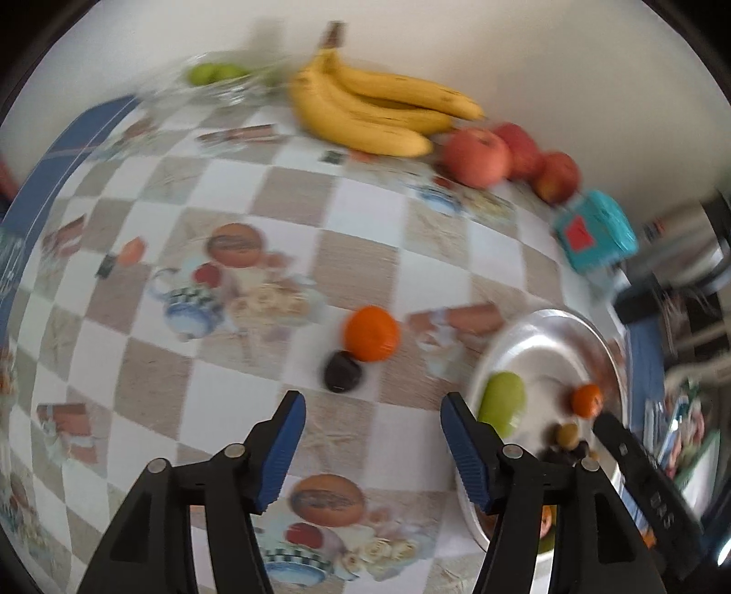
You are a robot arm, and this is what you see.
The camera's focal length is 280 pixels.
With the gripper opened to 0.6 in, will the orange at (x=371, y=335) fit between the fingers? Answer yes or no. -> no
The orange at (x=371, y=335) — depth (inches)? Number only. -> 6.7
